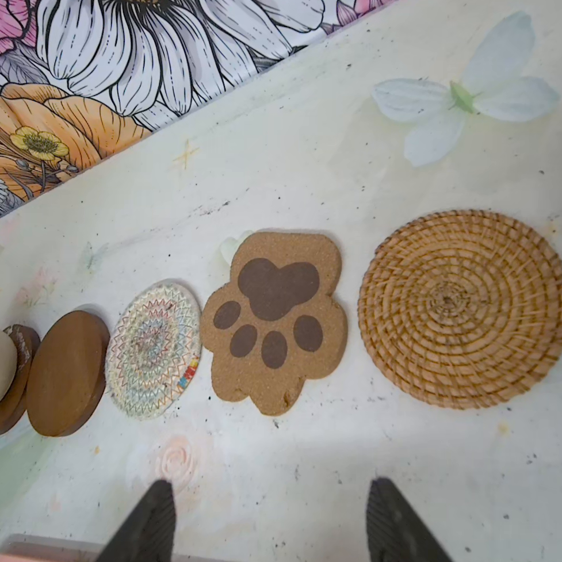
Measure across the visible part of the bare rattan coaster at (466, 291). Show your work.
Physical size: about 10.4 cm
Edges: (465, 211), (465, 408)
Size in pixels = 408 - 211 = 197 px
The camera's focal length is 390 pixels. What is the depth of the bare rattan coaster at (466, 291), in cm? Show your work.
Depth = focal length * physical size / size in pixels = 390 * 10.4 / 197 = 20.6 cm
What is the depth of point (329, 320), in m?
0.248
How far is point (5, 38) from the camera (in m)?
0.369
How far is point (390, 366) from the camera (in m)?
0.222
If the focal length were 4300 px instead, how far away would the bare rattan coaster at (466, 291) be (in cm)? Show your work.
Depth = focal length * physical size / size in pixels = 4300 * 10.4 / 197 = 227.0 cm
